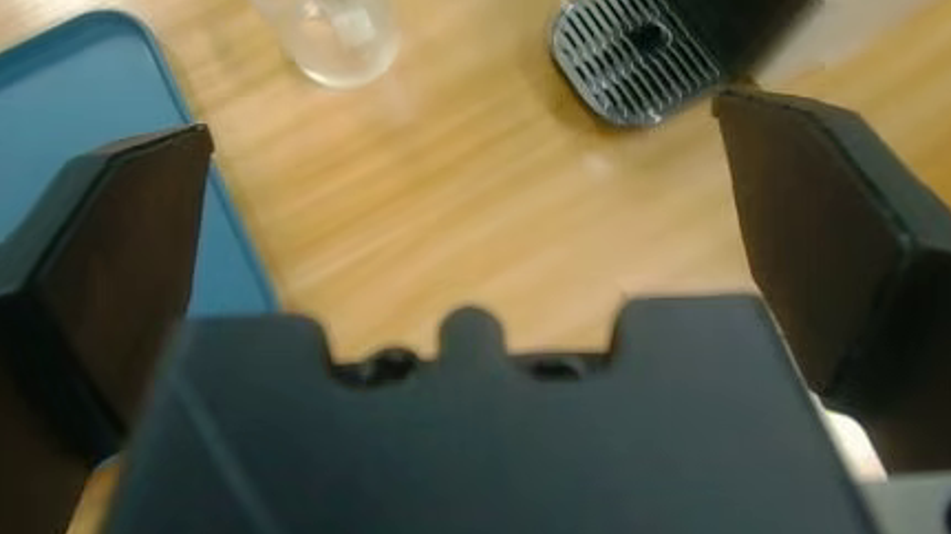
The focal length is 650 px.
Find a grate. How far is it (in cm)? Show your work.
Position in the image: (629, 56)
Edges: (575, 90), (677, 17)
Span in pixels = √((677 - 575)² + (90 - 17)²) = 125 px
True span ≈ 7.2 cm
Distance from the camera = focal length · true span / span in pixels = 650 · 7.2 / 125 = 37.4 cm
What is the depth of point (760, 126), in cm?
10.5
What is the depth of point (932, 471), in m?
0.074
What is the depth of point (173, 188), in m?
0.105
